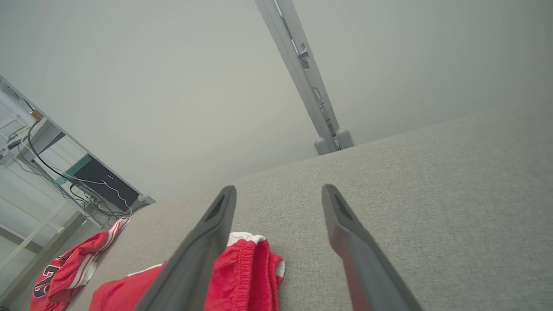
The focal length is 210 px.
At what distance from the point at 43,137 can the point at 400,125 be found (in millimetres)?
1517

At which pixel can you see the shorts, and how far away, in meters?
(246, 272), 0.215 meters

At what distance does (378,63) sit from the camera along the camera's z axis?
1.694 feet

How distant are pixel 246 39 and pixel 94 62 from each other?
50.8 cm

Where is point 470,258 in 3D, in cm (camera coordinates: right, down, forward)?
(17.0, 9.2, 17.9)

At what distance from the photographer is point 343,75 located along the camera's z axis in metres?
0.55

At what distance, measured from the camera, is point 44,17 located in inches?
22.80

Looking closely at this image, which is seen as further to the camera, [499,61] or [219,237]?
[499,61]

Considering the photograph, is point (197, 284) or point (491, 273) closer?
point (197, 284)

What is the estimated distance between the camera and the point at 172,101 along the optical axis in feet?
2.26

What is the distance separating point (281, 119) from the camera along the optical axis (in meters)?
0.66

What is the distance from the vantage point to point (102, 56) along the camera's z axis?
0.63 metres

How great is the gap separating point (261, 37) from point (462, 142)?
1.532 ft

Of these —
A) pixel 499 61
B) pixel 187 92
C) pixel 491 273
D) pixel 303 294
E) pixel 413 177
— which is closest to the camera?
pixel 491 273

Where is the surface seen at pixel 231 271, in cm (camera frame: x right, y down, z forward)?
(-4.7, 12.5, 22.5)

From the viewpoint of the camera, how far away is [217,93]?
642 mm

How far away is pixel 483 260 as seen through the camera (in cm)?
17.4

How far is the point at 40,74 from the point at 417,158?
3.772ft
